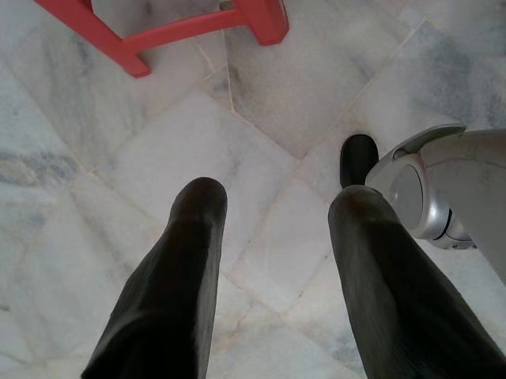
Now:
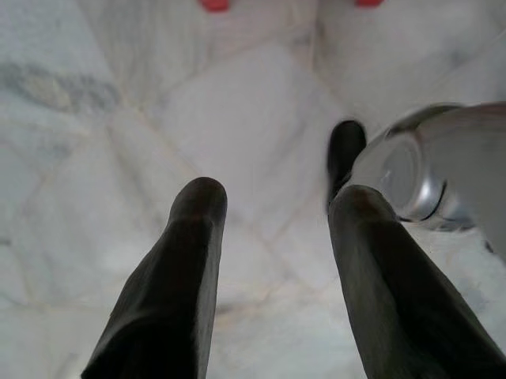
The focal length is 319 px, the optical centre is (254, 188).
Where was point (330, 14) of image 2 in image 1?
[241, 58]
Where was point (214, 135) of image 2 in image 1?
[161, 184]
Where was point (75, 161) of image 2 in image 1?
[50, 227]
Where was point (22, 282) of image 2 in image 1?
[24, 342]
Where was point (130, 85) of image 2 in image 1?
[83, 154]
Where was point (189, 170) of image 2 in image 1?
[145, 219]
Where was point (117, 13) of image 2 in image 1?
[61, 94]
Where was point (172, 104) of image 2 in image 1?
[121, 164]
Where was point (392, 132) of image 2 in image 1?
moved
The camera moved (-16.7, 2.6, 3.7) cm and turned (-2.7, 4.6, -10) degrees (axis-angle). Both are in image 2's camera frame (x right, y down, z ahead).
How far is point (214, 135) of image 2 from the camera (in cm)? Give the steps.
Match in image 1: (161, 184)
Lens distortion: small
Without the rotation = (161, 184) rotated by (2.7, -4.6, 10) degrees = (136, 150)
Shift in x = 136 - 214 = -78 px
Pixels from centre = 136 - 254 = -118 px
Depth = (focal length × move right - pixels from centre × move ahead) / shift = (319 × (-16.7) - (-118) × 3.7) / (-78) = (-5327.3 - (-436.6)) / (-78) = -4890.7 / (-78) = 62.7 cm
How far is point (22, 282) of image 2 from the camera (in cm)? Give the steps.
Match in image 1: (24, 342)
Lens distortion: small
Without the rotation = (24, 342) rotated by (2.7, -4.6, 10) degrees = (-36, 287)
Shift in x = -36 - 22 = -58 px
Pixels from centre = -36 - 254 = -290 px
Depth = (focal length × move right - pixels from centre × move ahead) / shift = (319 × (-16.7) - (-290) × 3.7) / (-58) = (-5327.3 - (-1073)) / (-58) = -4254.3 / (-58) = 73.4 cm
